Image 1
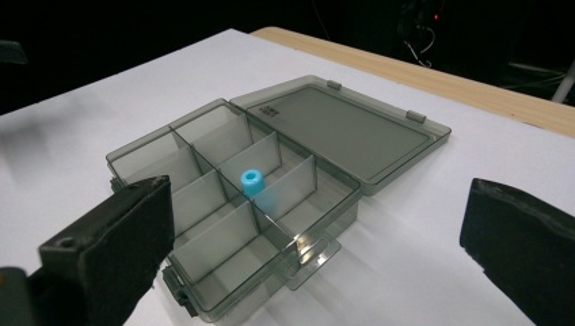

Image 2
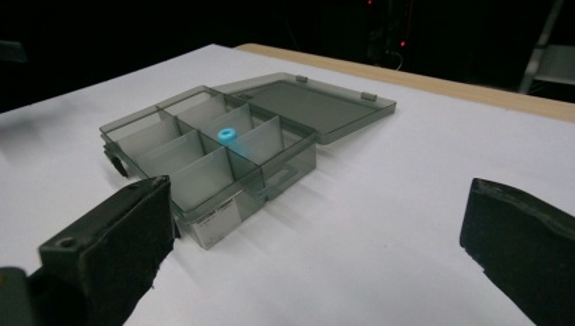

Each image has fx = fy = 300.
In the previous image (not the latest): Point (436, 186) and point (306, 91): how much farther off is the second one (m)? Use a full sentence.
Taking point (436, 186) as the reference, point (306, 91) is farther away by 0.133 m.
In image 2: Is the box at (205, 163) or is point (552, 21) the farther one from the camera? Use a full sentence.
Checking the box at (205, 163) against point (552, 21), the farther from the camera turns out to be point (552, 21).
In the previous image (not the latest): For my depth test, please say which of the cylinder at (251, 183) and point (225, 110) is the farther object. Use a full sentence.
Given the cylinder at (251, 183) and point (225, 110), the farther one from the lens is point (225, 110).
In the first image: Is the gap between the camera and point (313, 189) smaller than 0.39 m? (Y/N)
Y
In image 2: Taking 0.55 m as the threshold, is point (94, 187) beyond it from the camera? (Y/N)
N
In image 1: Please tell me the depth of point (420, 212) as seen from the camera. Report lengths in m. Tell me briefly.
The depth of point (420, 212) is 0.235 m.
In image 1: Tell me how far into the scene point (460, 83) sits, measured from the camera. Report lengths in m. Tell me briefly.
In camera coordinates, point (460, 83) has a depth of 0.402 m.
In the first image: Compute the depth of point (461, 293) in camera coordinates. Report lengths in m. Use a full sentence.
Seen from the camera, point (461, 293) lies at a depth of 0.187 m.
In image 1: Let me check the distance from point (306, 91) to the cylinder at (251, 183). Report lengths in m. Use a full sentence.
The actual distance between point (306, 91) and the cylinder at (251, 183) is close to 0.197 m.
